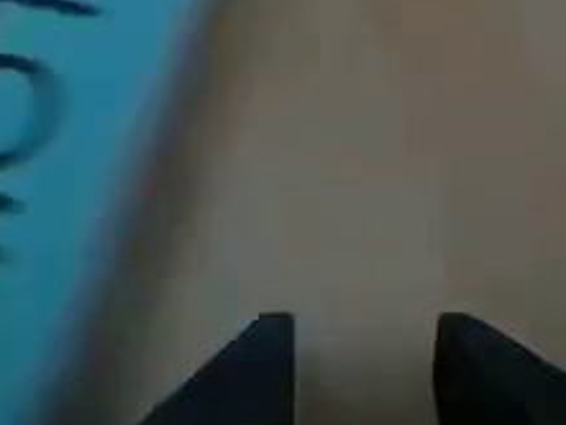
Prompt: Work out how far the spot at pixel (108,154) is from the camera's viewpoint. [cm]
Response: The depth is 10.4cm.

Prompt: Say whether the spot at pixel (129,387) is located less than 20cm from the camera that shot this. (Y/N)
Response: Y.

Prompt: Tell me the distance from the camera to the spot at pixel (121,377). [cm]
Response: About 11.3cm.

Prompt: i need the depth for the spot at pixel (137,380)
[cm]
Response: Around 11.2cm.

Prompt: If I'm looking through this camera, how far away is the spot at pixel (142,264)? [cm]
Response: Somewhere near 11.7cm.

